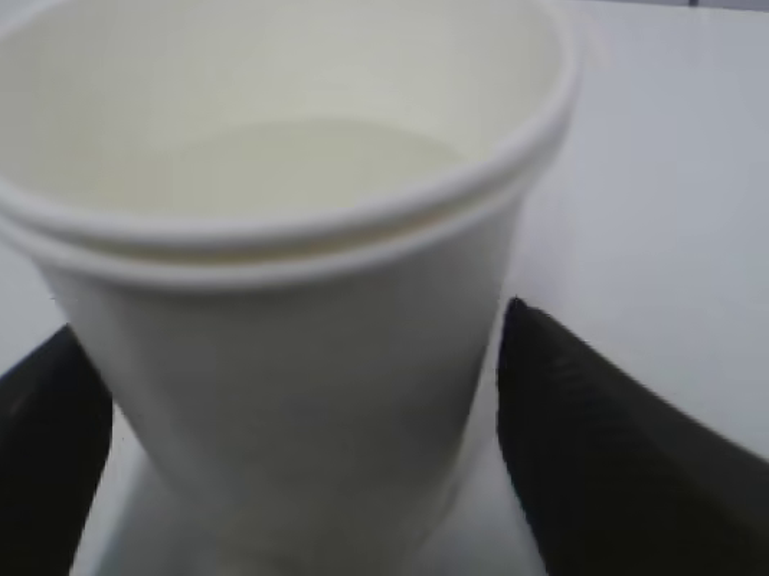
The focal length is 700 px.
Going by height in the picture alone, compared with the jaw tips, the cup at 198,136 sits higher.
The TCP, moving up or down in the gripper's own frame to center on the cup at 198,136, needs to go 32 mm up.
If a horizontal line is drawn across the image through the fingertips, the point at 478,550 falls below it.
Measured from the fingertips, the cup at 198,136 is 43 mm away.
